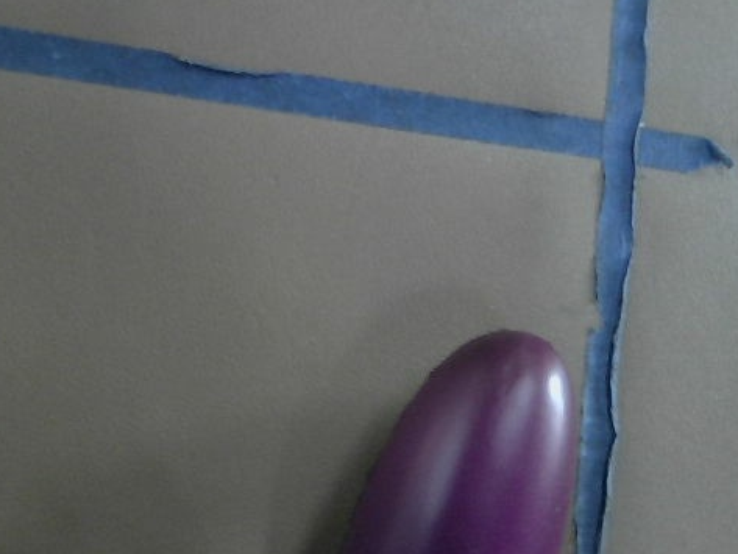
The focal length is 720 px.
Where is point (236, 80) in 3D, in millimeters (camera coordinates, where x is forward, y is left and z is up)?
(169, 31, 46)

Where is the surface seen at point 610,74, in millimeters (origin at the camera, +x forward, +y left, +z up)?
(179, -60, 51)

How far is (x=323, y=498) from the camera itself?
0.162m

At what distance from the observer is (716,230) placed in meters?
0.178

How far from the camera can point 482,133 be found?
0.571ft

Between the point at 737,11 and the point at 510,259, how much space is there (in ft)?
0.295

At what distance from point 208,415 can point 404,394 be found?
0.044 metres

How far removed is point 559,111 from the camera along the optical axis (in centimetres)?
17.7

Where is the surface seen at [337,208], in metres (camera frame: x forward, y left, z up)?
(0.168, 0.007, 0.016)

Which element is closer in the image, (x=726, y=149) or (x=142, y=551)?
(x=142, y=551)

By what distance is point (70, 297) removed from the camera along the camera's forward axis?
0.528 ft

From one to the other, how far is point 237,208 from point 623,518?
0.378 ft

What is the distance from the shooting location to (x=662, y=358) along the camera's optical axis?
174mm

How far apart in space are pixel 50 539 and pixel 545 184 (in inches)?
5.38

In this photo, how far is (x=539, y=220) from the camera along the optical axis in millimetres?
173

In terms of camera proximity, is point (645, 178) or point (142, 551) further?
point (645, 178)

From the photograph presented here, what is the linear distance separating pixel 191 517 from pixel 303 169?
0.081 metres

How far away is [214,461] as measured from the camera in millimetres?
161

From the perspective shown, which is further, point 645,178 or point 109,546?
point 645,178

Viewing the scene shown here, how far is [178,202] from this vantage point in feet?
0.541
